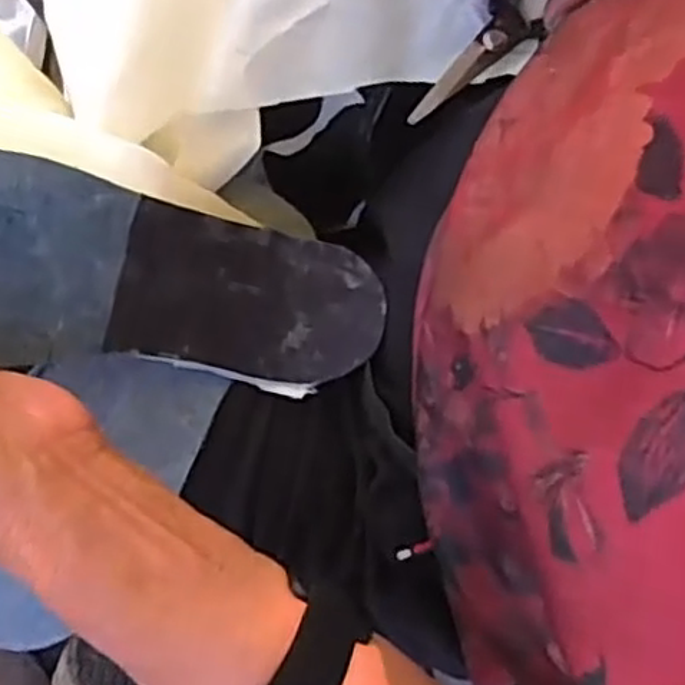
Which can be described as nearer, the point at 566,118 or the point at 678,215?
the point at 678,215

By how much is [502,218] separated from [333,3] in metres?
0.171

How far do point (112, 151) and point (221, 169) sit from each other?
7.6 centimetres

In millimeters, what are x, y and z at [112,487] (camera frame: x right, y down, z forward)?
(-76, 47, 292)

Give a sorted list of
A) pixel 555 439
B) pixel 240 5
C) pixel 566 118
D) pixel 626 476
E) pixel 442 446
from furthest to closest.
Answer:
pixel 240 5, pixel 442 446, pixel 566 118, pixel 555 439, pixel 626 476

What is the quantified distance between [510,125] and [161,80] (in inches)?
6.39

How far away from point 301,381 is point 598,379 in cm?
17.9

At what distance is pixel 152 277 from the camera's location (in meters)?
0.380

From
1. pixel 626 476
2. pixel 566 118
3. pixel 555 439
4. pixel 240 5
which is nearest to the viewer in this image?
pixel 626 476

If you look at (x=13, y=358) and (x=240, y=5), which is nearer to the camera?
(x=13, y=358)

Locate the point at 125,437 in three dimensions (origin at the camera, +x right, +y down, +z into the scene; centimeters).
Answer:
(-9.6, 4.1, 39.0)

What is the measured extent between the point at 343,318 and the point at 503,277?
12.1 cm

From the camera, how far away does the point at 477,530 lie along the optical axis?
0.360 metres

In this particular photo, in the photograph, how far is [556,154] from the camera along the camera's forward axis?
314 mm

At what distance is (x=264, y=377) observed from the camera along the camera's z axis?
0.410m

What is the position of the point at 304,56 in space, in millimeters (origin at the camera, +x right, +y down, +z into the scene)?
(-19, -143, 434)

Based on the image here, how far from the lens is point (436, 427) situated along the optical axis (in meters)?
0.352

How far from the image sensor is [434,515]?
0.363m

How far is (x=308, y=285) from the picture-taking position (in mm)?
417

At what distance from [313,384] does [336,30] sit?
6.99 inches

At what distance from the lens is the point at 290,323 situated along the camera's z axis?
16.30 inches

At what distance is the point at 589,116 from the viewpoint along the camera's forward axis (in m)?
0.306

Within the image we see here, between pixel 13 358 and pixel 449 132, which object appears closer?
pixel 13 358
